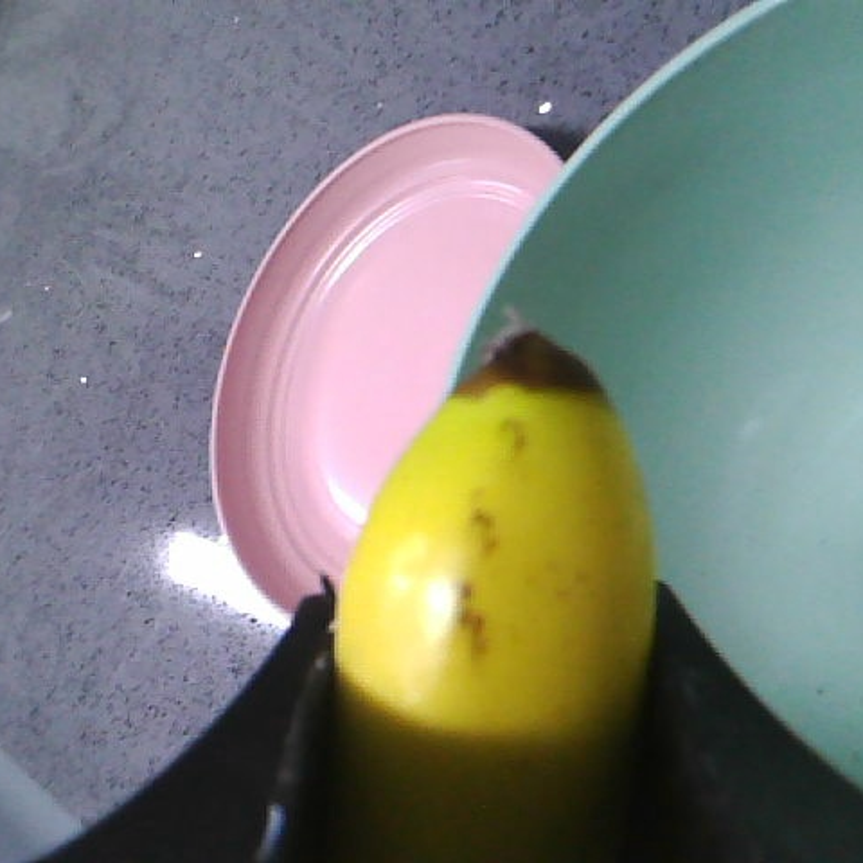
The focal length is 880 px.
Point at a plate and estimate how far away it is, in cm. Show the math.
Pixel: (373, 283)
Opposite edges: (236, 555), (462, 115)
Size in the image = sqrt((462 - 236)^2 + (555 - 115)^2) = 495 px
Actual size ≈ 19.6 cm
Distance = focal length * actual size / size in the image = 880 * 19.6 / 495 = 34.8 cm
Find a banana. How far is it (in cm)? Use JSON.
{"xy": [497, 621], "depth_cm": 7.9}
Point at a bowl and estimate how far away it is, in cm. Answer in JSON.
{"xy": [772, 250], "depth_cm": 21.6}
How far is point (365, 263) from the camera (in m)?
0.379
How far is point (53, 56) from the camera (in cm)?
73.2
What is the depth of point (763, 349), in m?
0.229
